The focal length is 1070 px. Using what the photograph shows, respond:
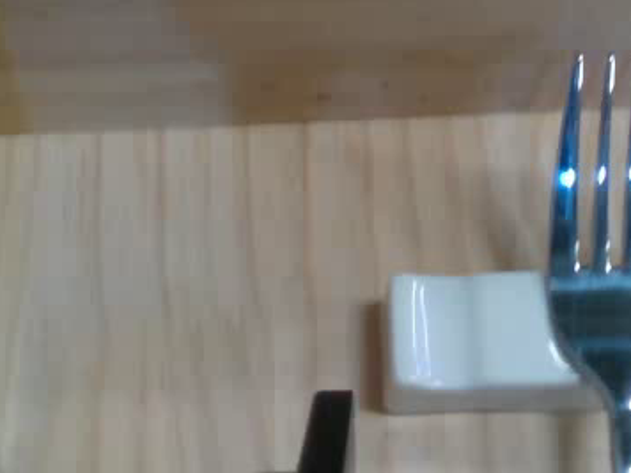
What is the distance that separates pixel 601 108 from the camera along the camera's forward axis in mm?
272

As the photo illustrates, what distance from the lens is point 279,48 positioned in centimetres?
27.8

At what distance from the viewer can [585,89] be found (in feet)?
0.974

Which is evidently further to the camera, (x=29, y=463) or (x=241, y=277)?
(x=241, y=277)

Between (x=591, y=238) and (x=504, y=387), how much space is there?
1.79 inches

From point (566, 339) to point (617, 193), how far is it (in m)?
0.046

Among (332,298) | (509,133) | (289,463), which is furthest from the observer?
(509,133)

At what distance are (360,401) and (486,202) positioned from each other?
69 mm

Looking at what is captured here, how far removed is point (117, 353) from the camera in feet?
0.902

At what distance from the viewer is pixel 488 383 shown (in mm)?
253

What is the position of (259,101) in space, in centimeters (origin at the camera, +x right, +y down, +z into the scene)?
(-1.5, -3.7, 29.7)

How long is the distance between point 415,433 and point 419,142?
86mm

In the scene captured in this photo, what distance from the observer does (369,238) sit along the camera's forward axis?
29.0cm

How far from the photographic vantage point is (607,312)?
25.4cm

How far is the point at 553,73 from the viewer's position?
292 millimetres

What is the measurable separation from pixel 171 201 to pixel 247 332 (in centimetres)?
4.5

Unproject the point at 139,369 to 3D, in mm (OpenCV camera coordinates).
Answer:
(-44, 33, 273)

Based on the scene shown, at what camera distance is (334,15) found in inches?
10.51

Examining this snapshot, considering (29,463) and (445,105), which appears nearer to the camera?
(29,463)

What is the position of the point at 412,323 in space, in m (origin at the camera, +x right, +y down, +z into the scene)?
(0.023, 0.021, 0.258)

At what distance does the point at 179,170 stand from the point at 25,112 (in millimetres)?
43

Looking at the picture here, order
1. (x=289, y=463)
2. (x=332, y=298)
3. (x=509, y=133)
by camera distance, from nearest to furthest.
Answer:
(x=289, y=463), (x=332, y=298), (x=509, y=133)
